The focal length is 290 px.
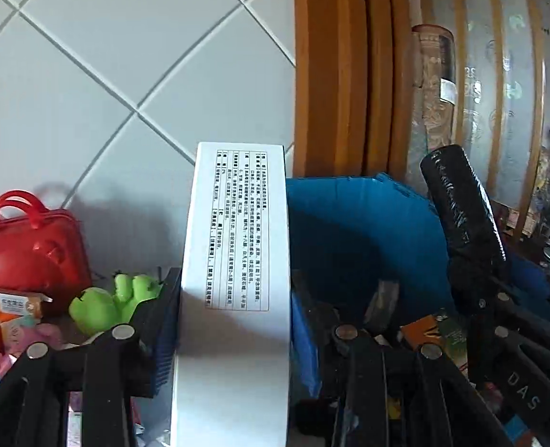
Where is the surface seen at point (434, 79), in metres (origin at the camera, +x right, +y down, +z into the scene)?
(0.654, -0.541, 0.933)

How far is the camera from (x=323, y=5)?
24.60 inches

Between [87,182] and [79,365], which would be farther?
[87,182]

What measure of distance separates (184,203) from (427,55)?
3.461ft

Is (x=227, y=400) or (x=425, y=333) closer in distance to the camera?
(x=227, y=400)

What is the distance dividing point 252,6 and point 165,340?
0.829 metres

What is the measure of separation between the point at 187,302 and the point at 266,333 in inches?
1.20

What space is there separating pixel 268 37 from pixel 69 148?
0.596 meters

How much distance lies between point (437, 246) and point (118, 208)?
0.698m

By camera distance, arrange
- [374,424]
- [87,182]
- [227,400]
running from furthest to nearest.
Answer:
[87,182] > [227,400] > [374,424]

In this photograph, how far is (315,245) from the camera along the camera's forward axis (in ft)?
2.089

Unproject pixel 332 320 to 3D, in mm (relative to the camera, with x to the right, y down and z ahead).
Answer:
(19, 32, 92)

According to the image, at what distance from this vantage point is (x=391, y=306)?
0.511 meters

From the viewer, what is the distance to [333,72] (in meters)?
0.724

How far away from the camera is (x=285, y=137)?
2.781 feet

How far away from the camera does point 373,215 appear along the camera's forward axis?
2.005 ft

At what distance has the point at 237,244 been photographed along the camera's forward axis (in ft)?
0.376

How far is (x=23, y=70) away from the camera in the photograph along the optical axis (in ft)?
1.288

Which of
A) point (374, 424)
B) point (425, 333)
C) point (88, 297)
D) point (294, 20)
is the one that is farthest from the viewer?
point (294, 20)

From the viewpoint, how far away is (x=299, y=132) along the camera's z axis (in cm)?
77.7

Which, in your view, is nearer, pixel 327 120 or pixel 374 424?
pixel 374 424

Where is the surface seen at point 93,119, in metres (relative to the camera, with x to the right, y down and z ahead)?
(-0.403, -0.234, 0.539)

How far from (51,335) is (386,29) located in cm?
115.4
